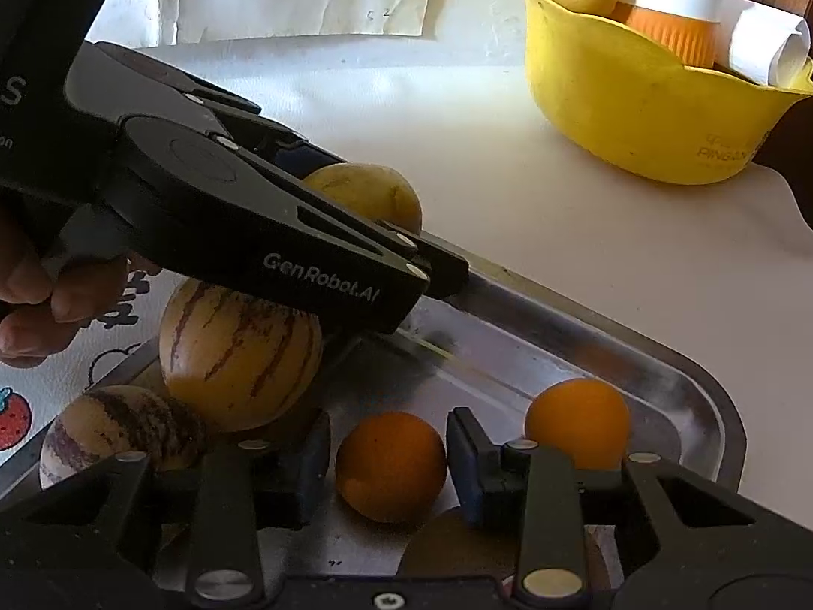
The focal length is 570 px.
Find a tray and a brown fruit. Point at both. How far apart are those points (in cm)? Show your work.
Tray: at (489, 348), depth ≈ 21.6 cm
Brown fruit: at (239, 358), depth ≈ 14.7 cm
Offset across the image ≈ 7.9 cm
Depth offset = 21.6 − 14.7 = 6.9 cm
Straight-line distance = √(offset across the image² + depth offset²) = √(7.9² + 6.9²) = 10.5 cm
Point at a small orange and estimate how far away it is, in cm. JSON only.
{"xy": [389, 466], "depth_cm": 13.4}
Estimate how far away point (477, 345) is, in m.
0.217
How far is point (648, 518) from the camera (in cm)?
6.8
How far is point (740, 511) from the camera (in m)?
0.066
